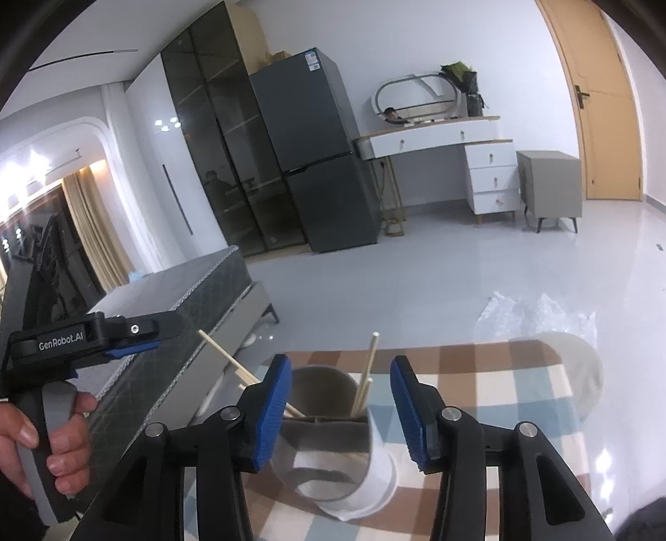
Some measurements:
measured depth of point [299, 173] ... 168.5cm
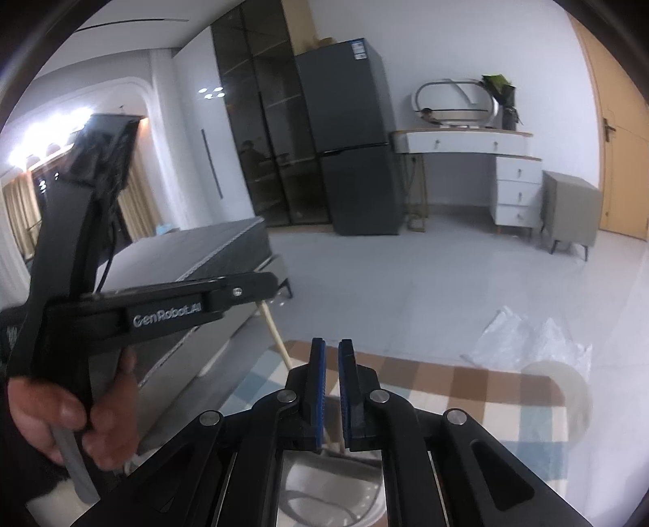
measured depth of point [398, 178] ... 161.1cm
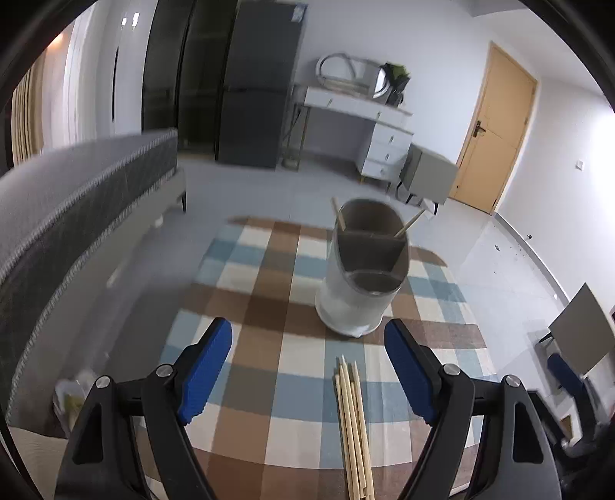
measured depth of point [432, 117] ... 180.5cm
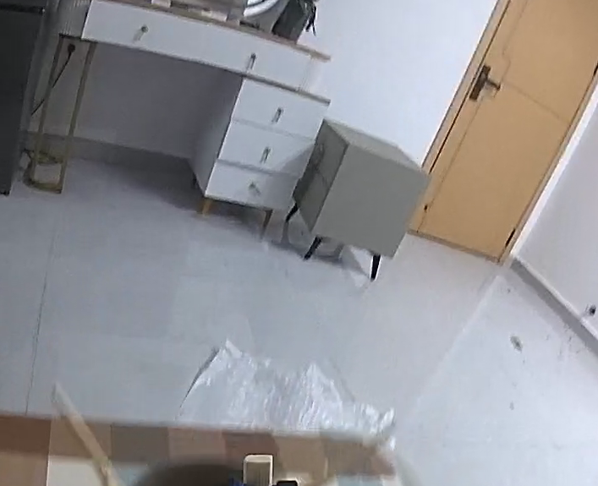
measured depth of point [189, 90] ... 218.5cm
